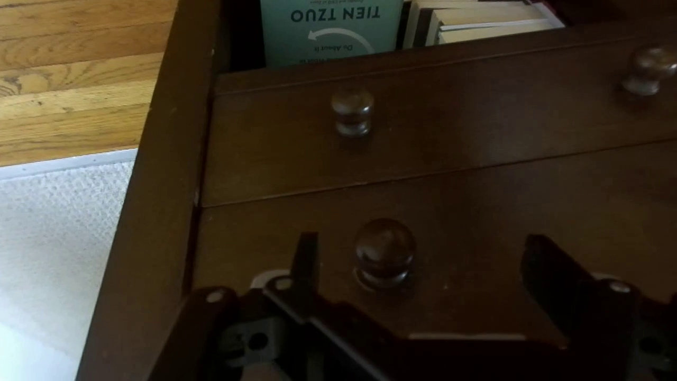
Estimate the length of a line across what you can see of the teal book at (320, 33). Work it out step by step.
Real size ≈ 15.9 cm
Edge pixels: (263, 33), (396, 33)
Size in pixels = 396 - 263 = 133 px
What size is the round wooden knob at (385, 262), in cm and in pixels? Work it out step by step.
Real size ≈ 3.2 cm
Edge pixels: (385, 218), (385, 288)
Size in pixels = 288 - 218 = 70 px
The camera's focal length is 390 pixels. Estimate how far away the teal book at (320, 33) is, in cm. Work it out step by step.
Depth = focal length * real size / size in pixels = 390 * 15.9 / 133 = 46.6 cm
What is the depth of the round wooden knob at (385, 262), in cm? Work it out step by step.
Depth = focal length * real size / size in pixels = 390 * 3.2 / 70 = 17.8 cm
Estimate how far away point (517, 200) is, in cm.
20.7
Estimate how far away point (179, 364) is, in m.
0.081
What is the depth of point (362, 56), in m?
0.299
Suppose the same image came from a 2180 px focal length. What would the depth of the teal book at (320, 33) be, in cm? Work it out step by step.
Depth = focal length * real size / size in pixels = 2180 * 15.9 / 133 = 260.6 cm
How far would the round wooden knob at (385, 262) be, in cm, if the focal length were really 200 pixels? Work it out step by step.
Depth = focal length * real size / size in pixels = 200 * 3.2 / 70 = 9.1 cm
